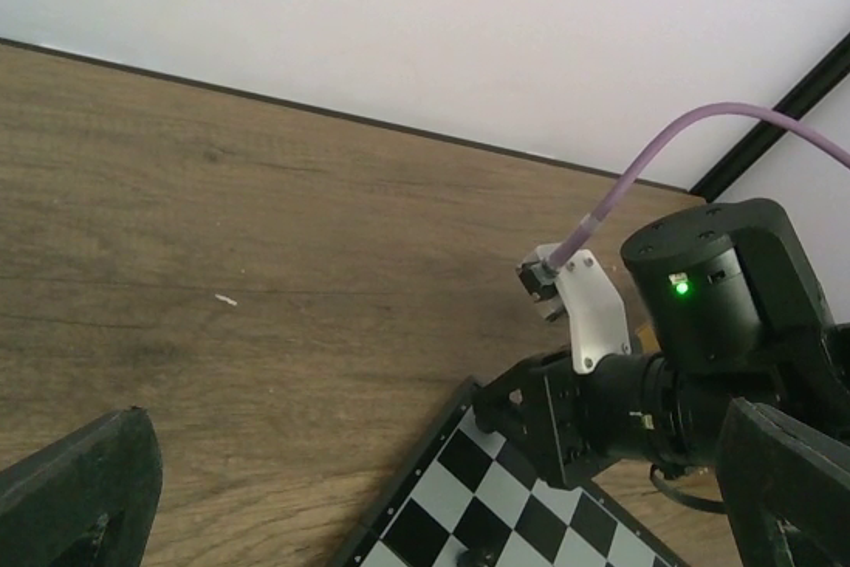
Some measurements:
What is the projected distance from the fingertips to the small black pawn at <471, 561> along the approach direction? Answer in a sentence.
The gripper's remaining advance to be level with the small black pawn at <471, 561> is 6.3 in.
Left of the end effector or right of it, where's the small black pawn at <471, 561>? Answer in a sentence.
The small black pawn at <471, 561> lies to the gripper's right.
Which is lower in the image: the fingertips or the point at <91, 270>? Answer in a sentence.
The fingertips are lower in the image.
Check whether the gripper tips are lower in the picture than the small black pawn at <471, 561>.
No.
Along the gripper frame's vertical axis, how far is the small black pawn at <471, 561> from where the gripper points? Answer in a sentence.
To line the gripper up with the small black pawn at <471, 561> in its own frame, it must move 9.8 in down.
